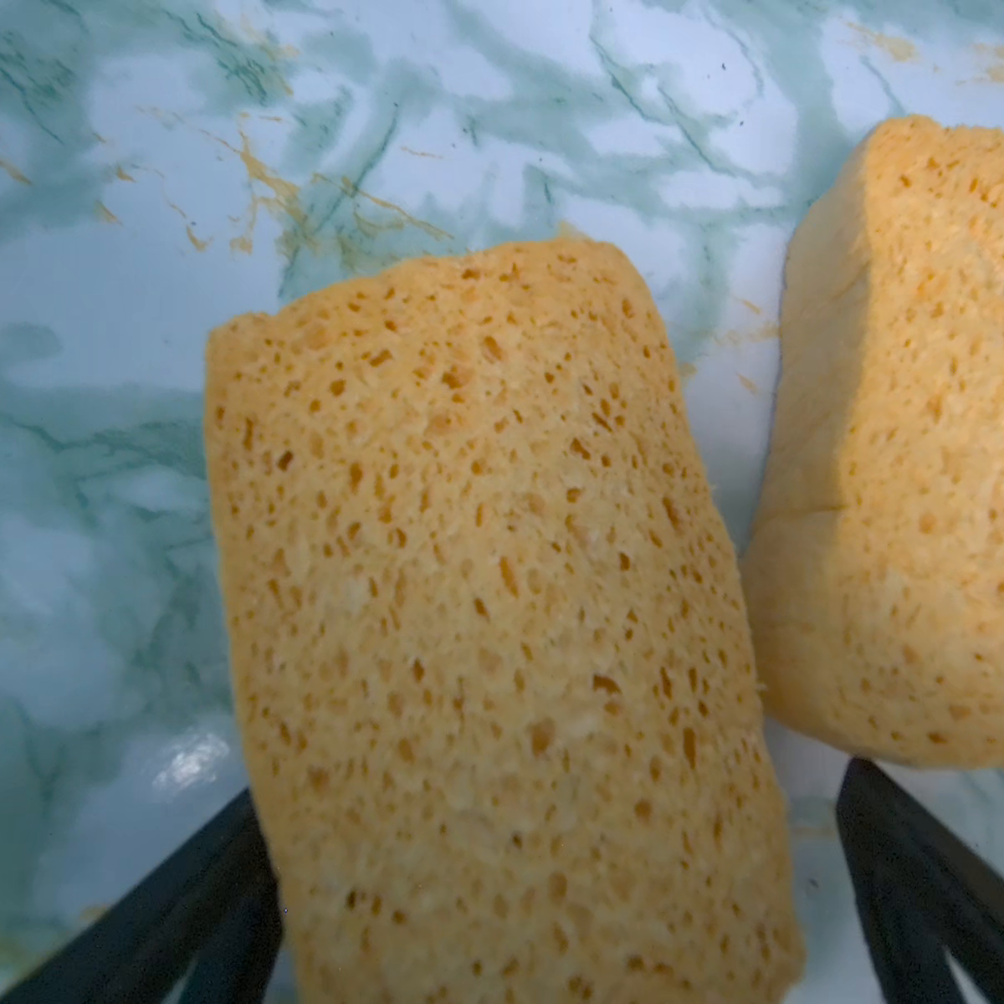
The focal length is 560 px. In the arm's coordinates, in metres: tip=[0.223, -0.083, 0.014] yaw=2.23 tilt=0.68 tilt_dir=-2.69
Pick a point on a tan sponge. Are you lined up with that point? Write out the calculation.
Tan sponge: pixel (945, 566)
Going straight down, the gripper lands at: (566, 792)
Error right in the image: about 0.056 m
Error up in the image: about 0.034 m
Image right, in the arm's axes = (cos(yaw), sin(yaw)) = (cos(2.23), sin(2.23)) = (-0.612, 0.790)
Image up, in the arm's axes = (-sin(yaw), cos(yaw)) = (-0.790, -0.612)
Move = error right * image right + error up * image up = 0.056 * (-0.612, 0.790) + 0.034 * (-0.790, -0.612) = (-0.061, 0.023) m
Goal = tip + move = (0.223, -0.083) + (-0.061, 0.023) = (0.162, -0.060) m
Length of the move = sqrt((-0.061)^2 + 0.023^2) = 0.065 m
Lined up (within 0.02 m)? 0.065 >= 0.02, so no
